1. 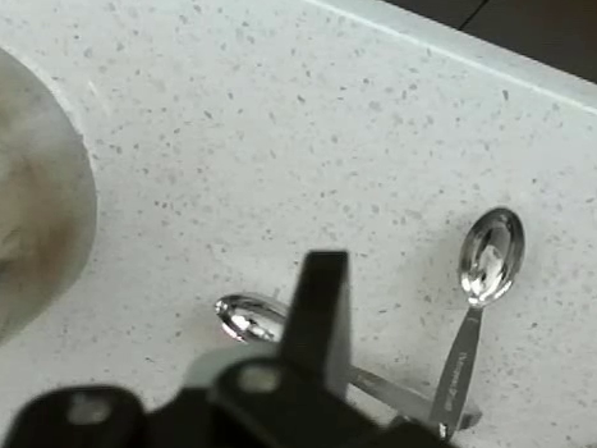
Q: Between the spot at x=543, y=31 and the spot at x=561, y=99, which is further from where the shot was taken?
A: the spot at x=543, y=31
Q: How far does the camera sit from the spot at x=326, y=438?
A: 104 millimetres
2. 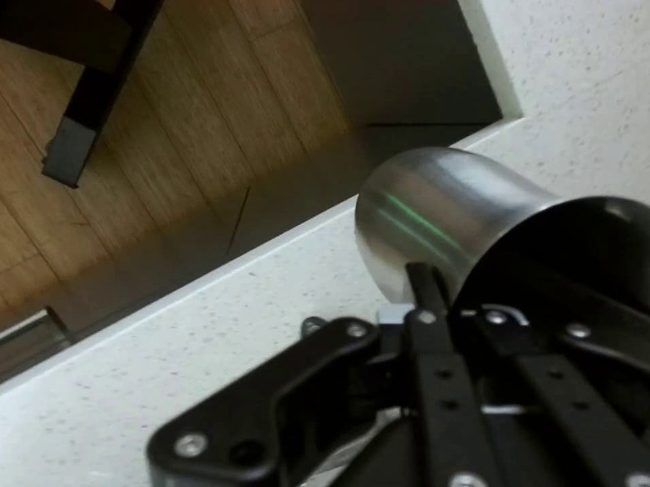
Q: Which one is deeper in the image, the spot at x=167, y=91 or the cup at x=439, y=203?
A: the spot at x=167, y=91
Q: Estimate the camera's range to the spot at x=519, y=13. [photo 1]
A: 558 millimetres
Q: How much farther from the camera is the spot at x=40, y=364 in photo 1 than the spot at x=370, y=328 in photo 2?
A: 426 millimetres
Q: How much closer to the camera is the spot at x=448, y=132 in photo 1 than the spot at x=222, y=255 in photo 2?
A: 114 millimetres
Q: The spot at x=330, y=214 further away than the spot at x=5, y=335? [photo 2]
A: nope
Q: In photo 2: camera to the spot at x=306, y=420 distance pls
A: 104 millimetres
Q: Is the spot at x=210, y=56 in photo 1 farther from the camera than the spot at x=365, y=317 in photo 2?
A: yep
